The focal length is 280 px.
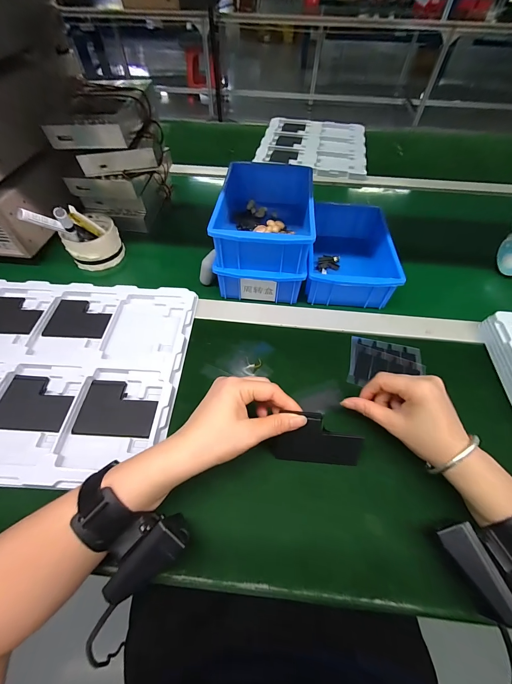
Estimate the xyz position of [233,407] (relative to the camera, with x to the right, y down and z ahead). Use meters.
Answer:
(-0.020, 0.059, 0.252)

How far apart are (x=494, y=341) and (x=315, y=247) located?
12.58 inches

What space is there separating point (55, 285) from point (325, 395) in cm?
43.7

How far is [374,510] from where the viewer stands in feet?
0.937

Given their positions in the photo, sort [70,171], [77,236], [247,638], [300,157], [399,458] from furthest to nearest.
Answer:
[300,157], [70,171], [77,236], [247,638], [399,458]

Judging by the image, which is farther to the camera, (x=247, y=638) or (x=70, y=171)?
(x=70, y=171)

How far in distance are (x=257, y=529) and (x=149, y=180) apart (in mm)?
588

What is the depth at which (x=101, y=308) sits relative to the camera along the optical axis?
0.421m

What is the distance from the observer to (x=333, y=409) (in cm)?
33.9

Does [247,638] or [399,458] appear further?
[247,638]

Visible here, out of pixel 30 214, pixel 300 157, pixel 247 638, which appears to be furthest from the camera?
pixel 300 157

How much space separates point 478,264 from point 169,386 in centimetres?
60.2

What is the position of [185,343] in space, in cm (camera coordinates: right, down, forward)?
(-9.7, 0.1, 38.9)

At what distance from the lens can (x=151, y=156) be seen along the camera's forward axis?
1.525 ft

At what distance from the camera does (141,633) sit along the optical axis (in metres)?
0.382

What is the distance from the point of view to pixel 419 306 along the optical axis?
66.0cm

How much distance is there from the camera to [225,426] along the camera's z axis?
0.806 feet

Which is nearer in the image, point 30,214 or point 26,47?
point 30,214

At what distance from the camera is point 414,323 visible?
0.419 meters

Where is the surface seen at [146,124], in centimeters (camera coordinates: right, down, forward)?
(-19.3, -38.4, 49.6)

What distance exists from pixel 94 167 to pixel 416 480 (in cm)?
64.4

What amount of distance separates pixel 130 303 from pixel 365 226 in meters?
0.429

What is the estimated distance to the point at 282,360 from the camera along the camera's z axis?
1.246 ft
